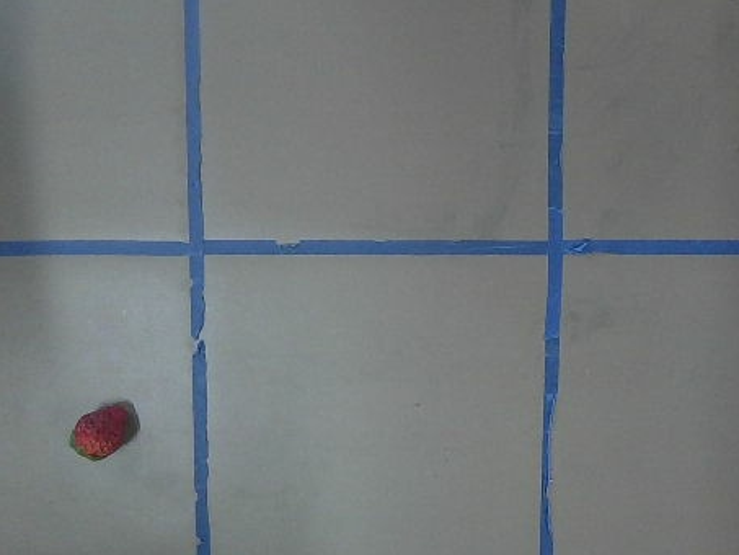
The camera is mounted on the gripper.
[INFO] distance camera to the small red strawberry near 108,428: 51 cm
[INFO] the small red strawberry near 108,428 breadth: 3 cm
